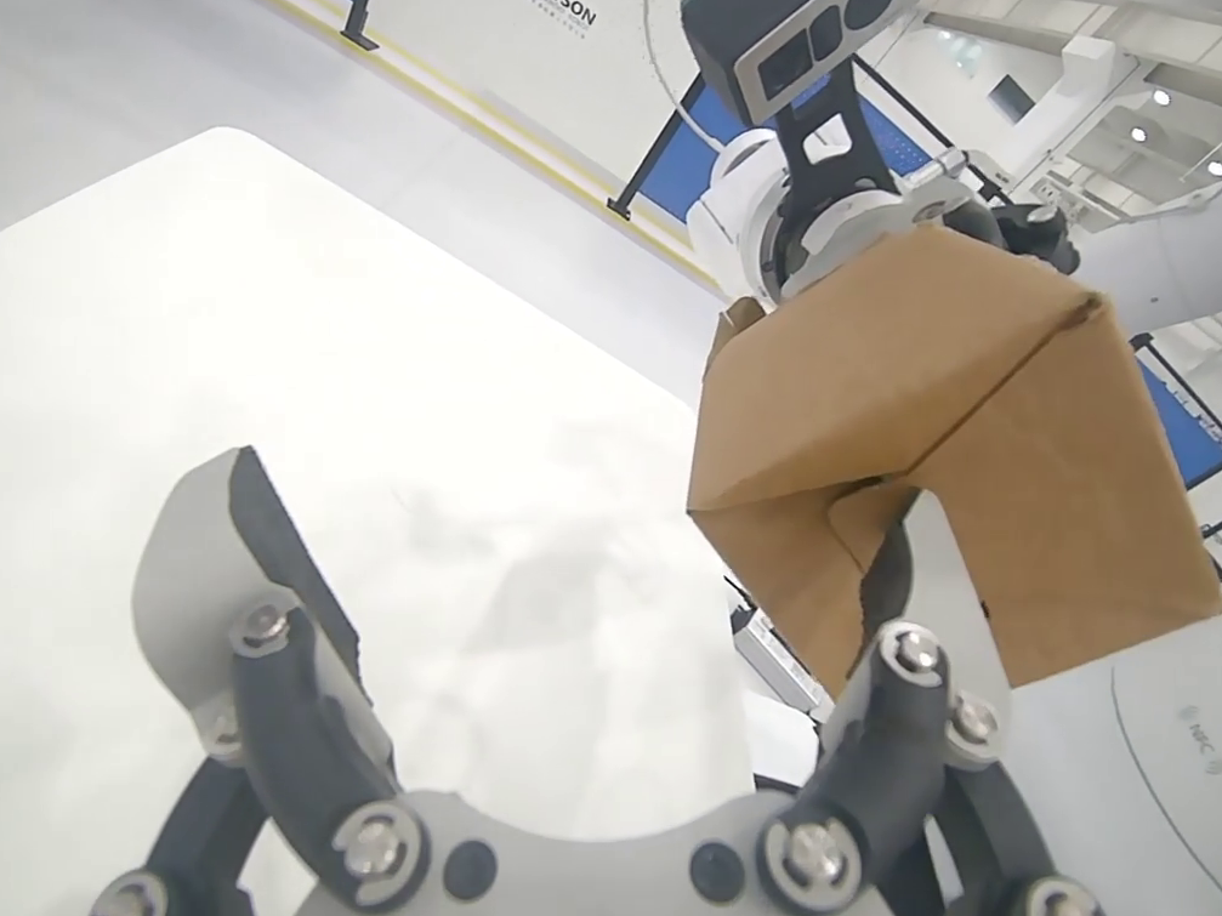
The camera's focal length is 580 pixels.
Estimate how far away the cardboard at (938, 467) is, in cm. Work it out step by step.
Actual size: about 7.9 cm
Edges: (717, 551), (1145, 390)
Size in pixels = sqrt((1145 - 717)^2 + (551 - 390)^2) = 457 px
Depth = focal length * actual size / size in pixels = 580 * 7.9 / 457 = 10.0 cm
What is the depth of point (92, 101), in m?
1.379
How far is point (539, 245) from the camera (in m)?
2.282
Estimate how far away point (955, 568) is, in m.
0.099
